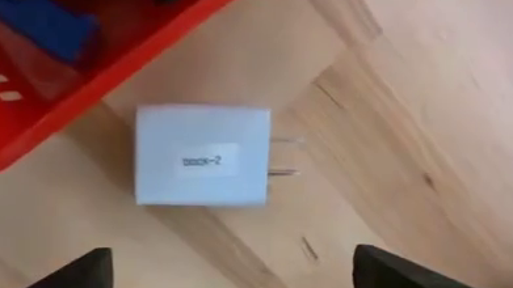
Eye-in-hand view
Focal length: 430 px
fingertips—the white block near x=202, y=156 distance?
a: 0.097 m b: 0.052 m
b
